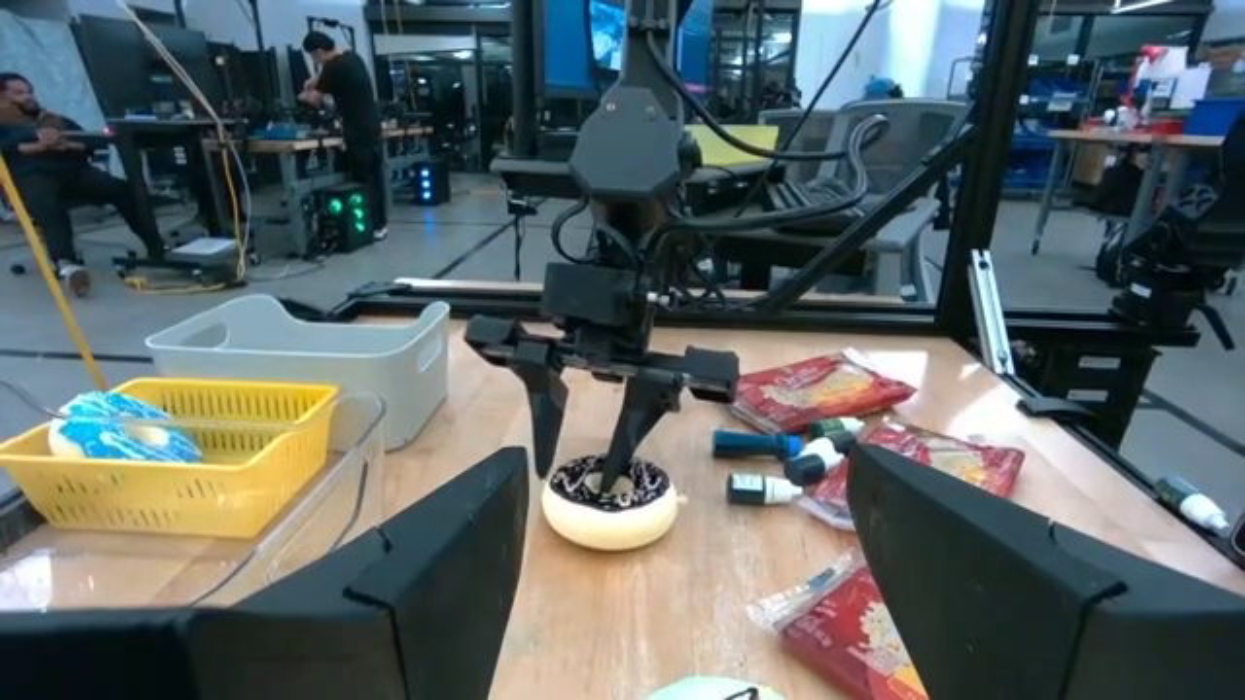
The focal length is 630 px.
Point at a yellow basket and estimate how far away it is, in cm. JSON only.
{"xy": [218, 498], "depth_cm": 36.2}
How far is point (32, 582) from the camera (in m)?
0.339
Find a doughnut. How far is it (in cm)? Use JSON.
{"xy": [619, 522], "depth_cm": 36.8}
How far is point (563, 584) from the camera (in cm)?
35.2
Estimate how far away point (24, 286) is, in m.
3.595
